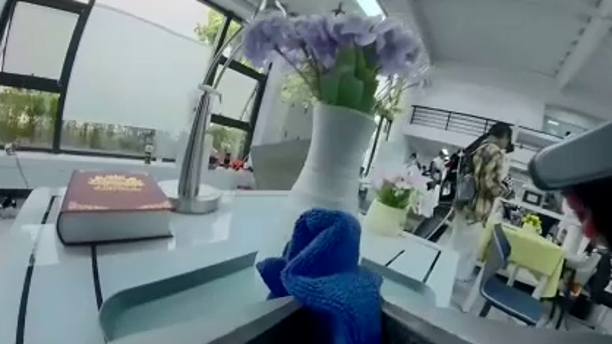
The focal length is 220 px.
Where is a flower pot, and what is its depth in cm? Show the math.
Pixel: (382, 220)
Edges: (367, 214), (402, 225)
Span in pixels = √((402 − 367)² + (225 − 214)²) = 37 px
Physical span ≈ 9.9 cm
Depth = focal length × physical span ÷ span in pixels = 220 × 9.9 ÷ 37 = 58.9 cm
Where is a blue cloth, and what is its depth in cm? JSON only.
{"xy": [316, 270], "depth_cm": 8.6}
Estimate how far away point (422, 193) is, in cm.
55.3
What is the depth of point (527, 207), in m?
2.18
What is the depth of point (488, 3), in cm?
157.6
